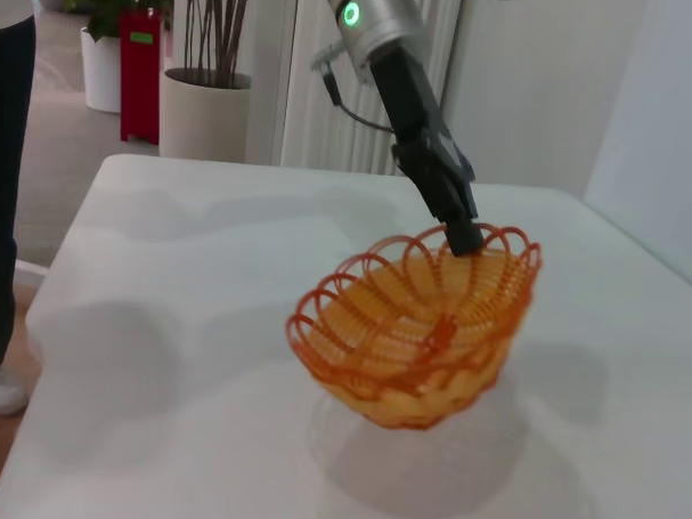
Operator: Is point [107, 41] more distant from the camera than 1 m? (Y/N)
Robot: Y
Operator: Is point [589, 11] more distant from the camera than 0.7 m? (Y/N)
Robot: Y
Operator: Is point [274, 476] more distant from the camera than 0.2 m? (Y/N)
Robot: Y
Operator: Is point [50, 185] more distant from the camera than 5 m? (Y/N)
Robot: N
Operator: Is point [11, 6] more distant from the camera than 2 m? (Y/N)
Robot: N
Operator: Is point [496, 47] more distant from the camera than 1 m? (Y/N)
Robot: Y
Operator: How long would a straight line from point [274, 476] to point [342, 197] be?
Robot: 0.460 m
Operator: What is the distance between the camera and point [342, 197]?
Robot: 0.791 m
